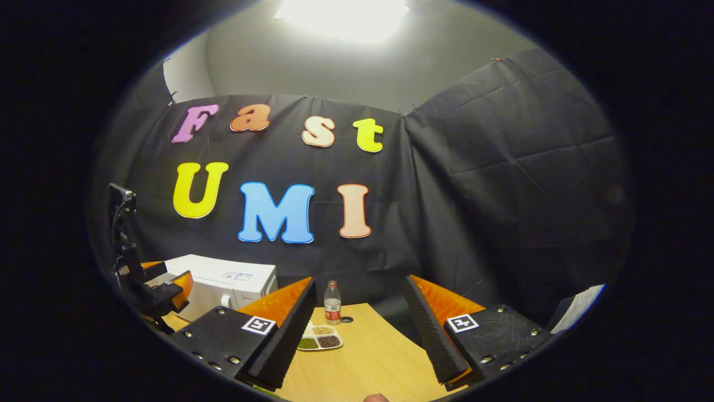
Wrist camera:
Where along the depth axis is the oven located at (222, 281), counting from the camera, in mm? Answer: Around 349 mm
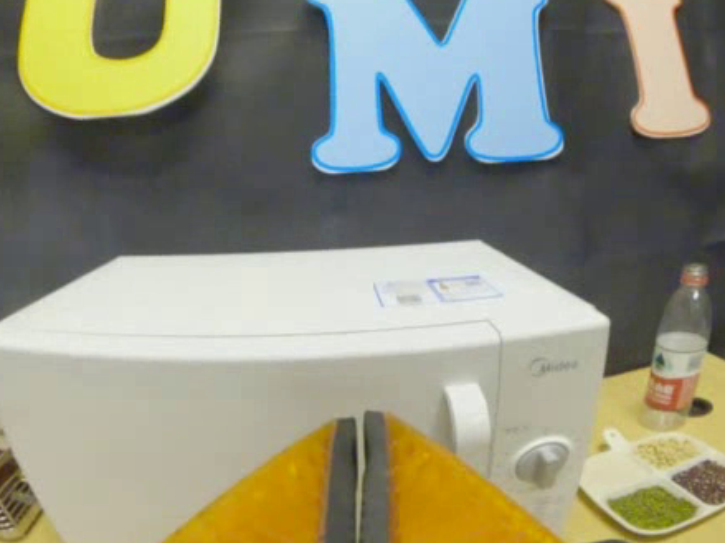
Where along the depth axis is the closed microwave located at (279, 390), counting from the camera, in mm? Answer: Around 303 mm
